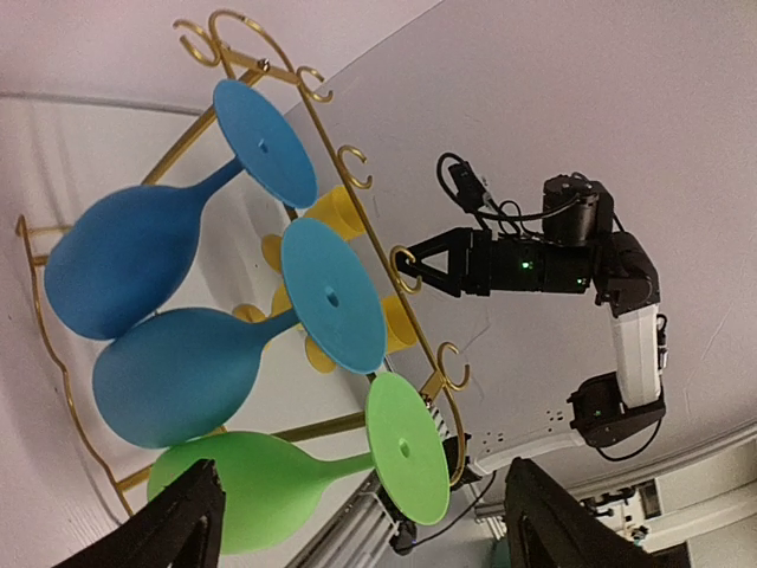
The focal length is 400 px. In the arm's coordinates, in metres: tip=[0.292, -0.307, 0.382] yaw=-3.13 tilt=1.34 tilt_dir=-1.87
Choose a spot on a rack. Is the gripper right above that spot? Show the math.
Rack: pixel (258, 70)
Where the gripper would land: (51, 494)
Gap right in the image: about -0.062 m (measured parallel to the ground, though from here the point appears right of the landing spot)
Gap up in the image: about 0.231 m
Image right, in the arm's axes = (cos(yaw), sin(yaw)) = (cos(-3.13), sin(-3.13)) = (-1.000, -0.012)
Image up, in the arm's axes = (-sin(yaw), cos(yaw)) = (0.012, -1.000)
Move = gap right * image right + gap up * image up = -0.062 * (-1.000, -0.012) + 0.231 * (0.012, -1.000) = (0.065, -0.230) m
Goal = tip + move = (0.292, -0.307) + (0.065, -0.230) = (0.357, -0.537) m
Length of the move = sqrt(0.065^2 + (-0.230)^2) = 0.239 m
Lined up (within 0.02 m)? 0.239 >= 0.02, so no
